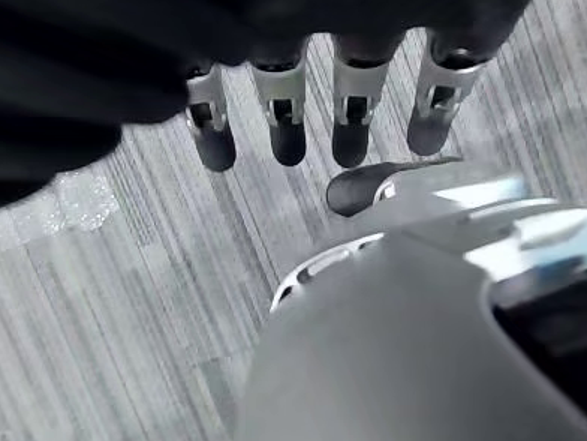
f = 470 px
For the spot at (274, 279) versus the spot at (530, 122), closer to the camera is the spot at (530, 122).
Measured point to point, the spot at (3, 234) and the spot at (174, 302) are 31 centimeters apart.
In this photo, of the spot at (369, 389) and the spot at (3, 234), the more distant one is the spot at (3, 234).
